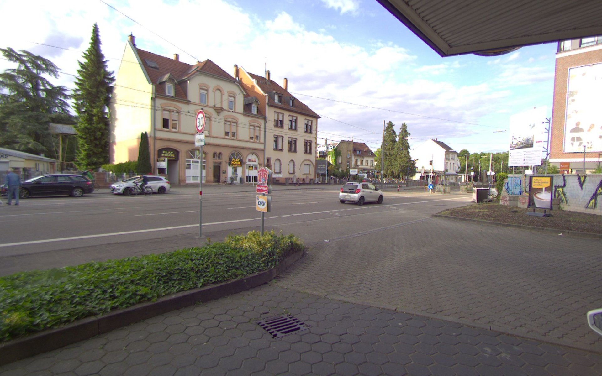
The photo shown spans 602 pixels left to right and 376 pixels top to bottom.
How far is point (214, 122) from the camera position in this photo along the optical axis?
38.3m

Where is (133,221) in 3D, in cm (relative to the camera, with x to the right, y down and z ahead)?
(-588, 102, 1069)

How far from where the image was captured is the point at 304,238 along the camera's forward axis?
8571 millimetres

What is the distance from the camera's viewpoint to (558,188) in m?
16.3

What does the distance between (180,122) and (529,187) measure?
32956 millimetres

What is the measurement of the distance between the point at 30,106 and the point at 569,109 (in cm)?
9040

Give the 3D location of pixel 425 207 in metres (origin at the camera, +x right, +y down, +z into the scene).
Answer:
(6.89, 0.95, 17.33)

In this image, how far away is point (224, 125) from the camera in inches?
1560

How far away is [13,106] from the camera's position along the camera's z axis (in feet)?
191

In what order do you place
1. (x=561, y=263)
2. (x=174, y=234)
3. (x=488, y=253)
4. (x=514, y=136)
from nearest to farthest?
(x=561, y=263) → (x=488, y=253) → (x=174, y=234) → (x=514, y=136)

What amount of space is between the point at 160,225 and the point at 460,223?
10.4 metres

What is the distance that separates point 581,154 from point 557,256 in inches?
1348

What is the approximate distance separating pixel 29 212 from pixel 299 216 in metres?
10.3

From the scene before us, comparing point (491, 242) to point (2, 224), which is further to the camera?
point (2, 224)

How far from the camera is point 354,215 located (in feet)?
44.9

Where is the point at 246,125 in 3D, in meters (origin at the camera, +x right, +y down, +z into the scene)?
(-7.75, -8.45, 42.08)

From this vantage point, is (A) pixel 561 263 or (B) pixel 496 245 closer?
(A) pixel 561 263

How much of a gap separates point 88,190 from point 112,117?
70.7 feet

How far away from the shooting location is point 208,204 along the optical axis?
15.7 metres

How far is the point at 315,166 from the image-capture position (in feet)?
176

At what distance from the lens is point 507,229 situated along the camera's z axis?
9.48 metres

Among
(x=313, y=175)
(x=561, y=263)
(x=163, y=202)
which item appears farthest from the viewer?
(x=313, y=175)

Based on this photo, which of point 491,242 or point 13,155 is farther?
point 13,155
